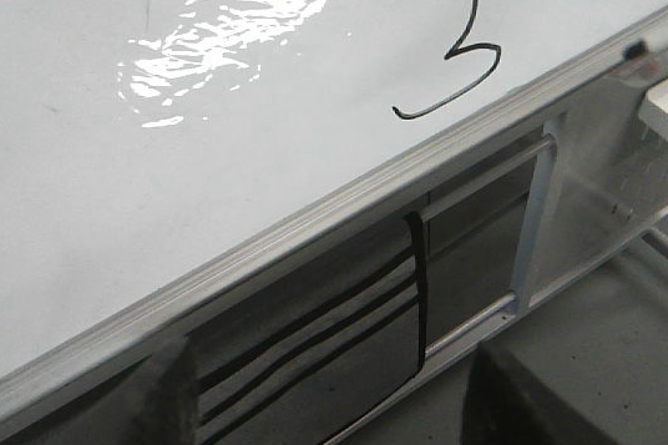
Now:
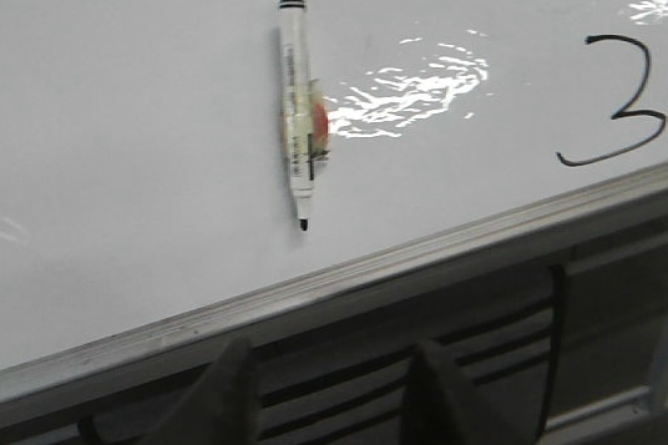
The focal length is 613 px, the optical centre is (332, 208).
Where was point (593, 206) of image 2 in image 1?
[440, 158]
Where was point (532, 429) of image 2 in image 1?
[413, 363]
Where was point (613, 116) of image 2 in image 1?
[447, 55]
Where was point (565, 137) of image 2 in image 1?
[399, 89]
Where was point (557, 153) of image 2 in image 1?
[393, 108]
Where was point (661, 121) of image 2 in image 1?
[495, 53]
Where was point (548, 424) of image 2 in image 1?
[427, 353]
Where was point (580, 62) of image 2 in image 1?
[404, 0]
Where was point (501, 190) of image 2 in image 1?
[340, 160]
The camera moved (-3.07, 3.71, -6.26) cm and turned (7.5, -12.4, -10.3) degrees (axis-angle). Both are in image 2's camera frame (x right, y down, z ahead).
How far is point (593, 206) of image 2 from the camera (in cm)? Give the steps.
Same point in image 1: (440, 158)
Lens distortion: small
With the camera's turn undone = (440, 158) rotated by (-7.5, 12.4, 10.3) degrees = (584, 272)
Disparity in y = 272 − 206 = 66 px
Pixels from centre = 272 − 208 = 64 px
Depth = (focal length × move down − pixels from centre × move ahead) / disparity = (613 × 3.71 − 64 × (-6.26)) / 66 = (2274.23 − (-400.64)) / 66 = 2674.87 / 66 = 40.5 cm
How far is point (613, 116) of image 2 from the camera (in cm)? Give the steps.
Same point in image 1: (447, 55)
Lens distortion: small
With the camera's turn undone = (447, 55) rotated by (-7.5, 12.4, 10.3) degrees = (608, 166)
Disparity in y = 166 − 116 = 50 px
Pixels from centre = 166 − 208 = -42 px
Depth = (focal length × move down − pixels from centre × move ahead) / disparity = (613 × 3.71 − (-42) × (-6.26)) / 50 = (2274.23 − 262.92) / 50 = 2011.31 / 50 = 40.2 cm
